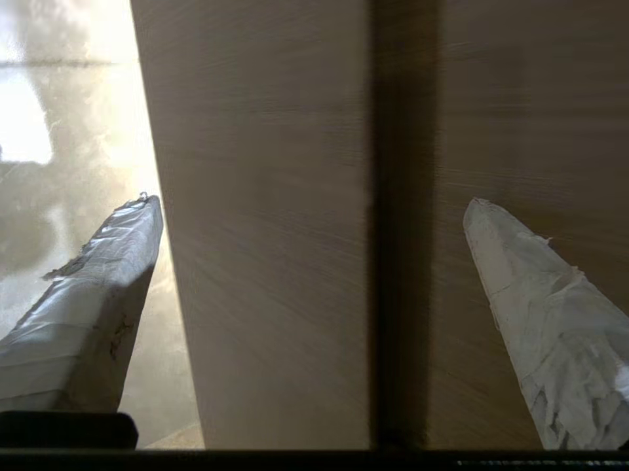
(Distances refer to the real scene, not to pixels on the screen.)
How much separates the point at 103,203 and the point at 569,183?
0.556m

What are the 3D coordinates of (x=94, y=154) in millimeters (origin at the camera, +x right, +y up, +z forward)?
(-288, 107, 526)

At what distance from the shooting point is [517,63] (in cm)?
11.7

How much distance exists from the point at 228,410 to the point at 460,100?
0.324 metres

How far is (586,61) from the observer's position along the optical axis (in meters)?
0.105

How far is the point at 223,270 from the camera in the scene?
28.9cm

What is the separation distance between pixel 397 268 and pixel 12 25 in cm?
53.1

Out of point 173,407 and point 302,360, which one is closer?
point 302,360

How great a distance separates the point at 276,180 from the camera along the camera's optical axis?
0.207 m

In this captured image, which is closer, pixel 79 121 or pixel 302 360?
pixel 302 360

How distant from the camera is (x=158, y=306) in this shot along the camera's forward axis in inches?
24.57

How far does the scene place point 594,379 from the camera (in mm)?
75

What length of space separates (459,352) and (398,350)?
30 mm

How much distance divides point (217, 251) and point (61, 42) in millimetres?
391

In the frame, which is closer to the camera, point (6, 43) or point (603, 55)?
point (603, 55)

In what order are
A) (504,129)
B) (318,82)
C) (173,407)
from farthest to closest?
(173,407) → (318,82) → (504,129)

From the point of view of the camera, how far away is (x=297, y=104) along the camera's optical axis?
0.181m

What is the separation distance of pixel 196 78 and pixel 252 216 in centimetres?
9.3

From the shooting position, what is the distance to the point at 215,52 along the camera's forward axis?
0.225 meters

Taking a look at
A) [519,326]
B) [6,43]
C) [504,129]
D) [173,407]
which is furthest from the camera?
[173,407]

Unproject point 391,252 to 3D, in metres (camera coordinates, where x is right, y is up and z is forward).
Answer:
(0.030, -0.007, 0.168)

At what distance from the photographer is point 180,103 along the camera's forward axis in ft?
0.906

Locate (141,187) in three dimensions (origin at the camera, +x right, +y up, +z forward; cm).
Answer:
(-24.5, 6.8, 57.4)
